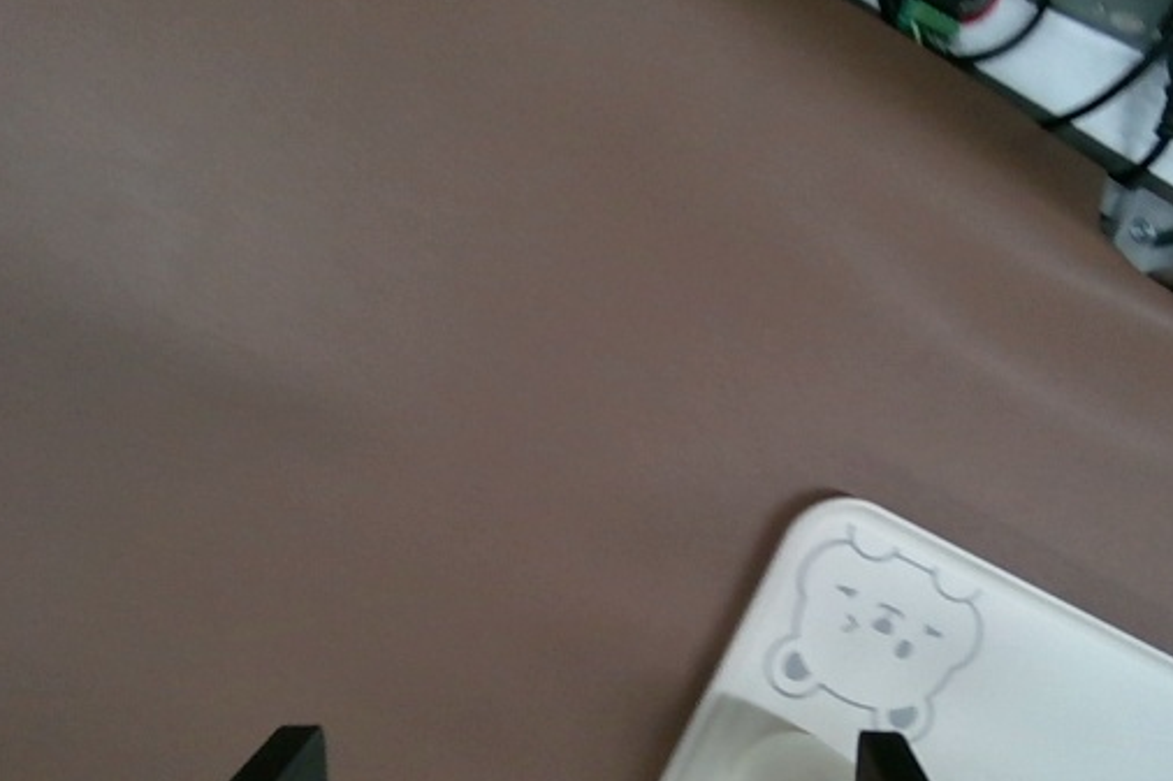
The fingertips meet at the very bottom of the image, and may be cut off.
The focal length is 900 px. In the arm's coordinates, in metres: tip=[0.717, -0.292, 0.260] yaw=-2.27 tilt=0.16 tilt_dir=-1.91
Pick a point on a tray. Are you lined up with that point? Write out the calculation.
Tray: pixel (1106, 719)
Going straight down, the gripper lands at: (542, 555)
Gap right in the picture ≈ 0.290 m
Gap up in the picture ≈ -0.098 m
Picture right, in the arm's axes = (cos(yaw), sin(yaw)) = (cos(-2.27), sin(-2.27)) = (-0.644, -0.765)
Picture up, in the arm's axes = (-sin(yaw), cos(yaw)) = (0.765, -0.644)
Move = gap right * picture right + gap up * picture up = 0.290 * (-0.644, -0.765) + (-0.098) * (0.765, -0.644) = (-0.262, -0.159) m
Target = tip + move = (0.717, -0.292) + (-0.262, -0.159) = (0.455, -0.451) m
Distance to move = sqrt((-0.262)^2 + (-0.159)^2) = 0.306 m
Lined up (within 0.02 m)? 0.306 >= 0.02, so no
